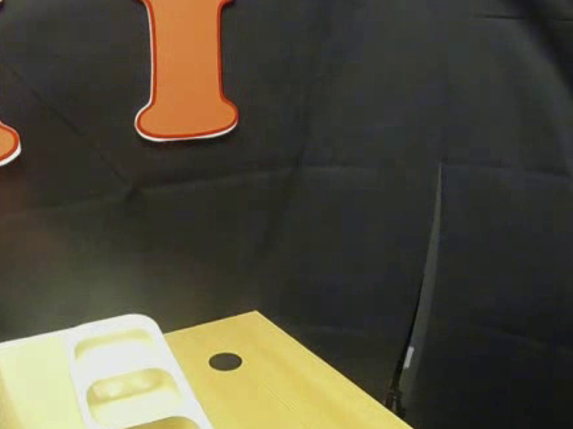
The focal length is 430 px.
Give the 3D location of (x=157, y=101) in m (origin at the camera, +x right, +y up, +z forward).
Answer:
(-0.160, 0.177, 0.536)

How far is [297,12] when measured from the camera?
638 mm

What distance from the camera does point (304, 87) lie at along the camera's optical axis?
2.231 ft

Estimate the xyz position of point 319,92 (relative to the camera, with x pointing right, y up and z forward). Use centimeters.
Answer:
(6.9, 23.3, 69.7)

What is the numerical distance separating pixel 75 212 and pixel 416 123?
2.085 ft

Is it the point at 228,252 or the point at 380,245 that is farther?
the point at 380,245

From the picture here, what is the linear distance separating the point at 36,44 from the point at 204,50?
9.01 inches

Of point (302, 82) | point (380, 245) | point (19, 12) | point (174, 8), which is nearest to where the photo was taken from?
point (19, 12)

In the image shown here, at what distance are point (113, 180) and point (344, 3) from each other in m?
0.543

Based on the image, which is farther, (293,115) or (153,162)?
(293,115)

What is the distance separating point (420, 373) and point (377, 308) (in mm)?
199

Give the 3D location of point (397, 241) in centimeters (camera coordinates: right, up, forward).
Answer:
(23.3, -5.3, 86.2)

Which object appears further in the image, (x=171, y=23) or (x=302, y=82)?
(x=302, y=82)

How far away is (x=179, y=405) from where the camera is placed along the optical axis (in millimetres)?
313

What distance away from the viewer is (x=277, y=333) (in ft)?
2.304

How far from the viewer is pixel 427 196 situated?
847mm

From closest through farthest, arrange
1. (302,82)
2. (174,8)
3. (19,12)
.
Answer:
(19,12)
(174,8)
(302,82)

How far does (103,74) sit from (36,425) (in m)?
0.508

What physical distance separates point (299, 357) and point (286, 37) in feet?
1.882

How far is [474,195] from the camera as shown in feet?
2.455

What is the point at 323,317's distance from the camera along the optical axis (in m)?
0.851

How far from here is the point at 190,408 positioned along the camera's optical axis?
305mm

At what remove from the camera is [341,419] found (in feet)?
1.587
